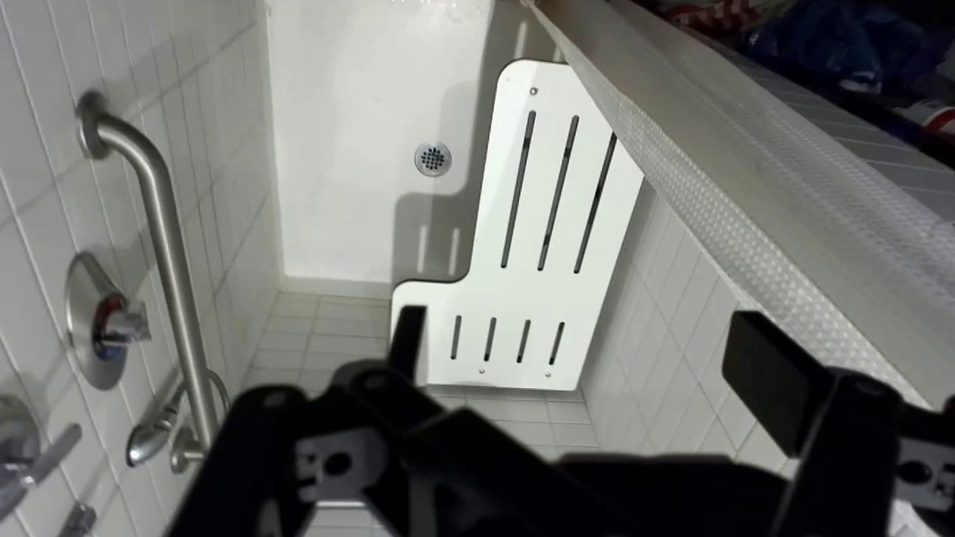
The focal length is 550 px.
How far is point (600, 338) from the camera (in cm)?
154.7
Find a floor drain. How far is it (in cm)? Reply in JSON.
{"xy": [433, 154], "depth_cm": 157.2}
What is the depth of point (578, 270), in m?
1.34
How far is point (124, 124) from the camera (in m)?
0.70
